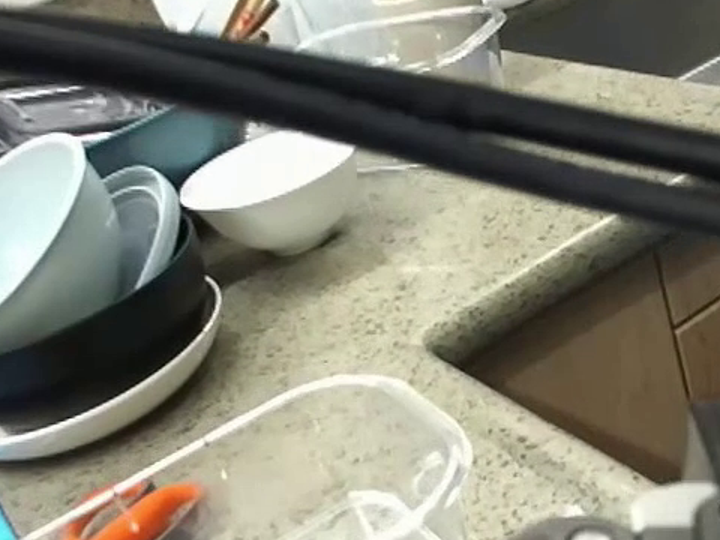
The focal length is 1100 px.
Which of the two, pixel (170, 525) or pixel (0, 500), is further from the camera?
Options: pixel (170, 525) | pixel (0, 500)
pixel (0, 500)
How far is pixel (705, 122) from where the picture was taken?
Options: 83 inches | 59 inches | 42 inches | 30 inches
30 inches
Checking: how far is pixel (575, 297) from pixel (170, 525)?
Options: 25 inches | 55 inches | 11 inches | 121 inches
11 inches
Between pixel (660, 432) and pixel (410, 470), which is nearer the lens?
Options: pixel (660, 432) | pixel (410, 470)
pixel (410, 470)
Calculate the distance from pixel (0, 500) to pixel (705, 122).
Options: 3 inches | 6 inches | 20 inches | 11 inches
20 inches
Estimate the camera's range to pixel (608, 255).
Options: 16 inches | 26 inches
26 inches
How far away from the viewer does pixel (575, 297) sit?
Options: 27 inches | 18 inches
27 inches
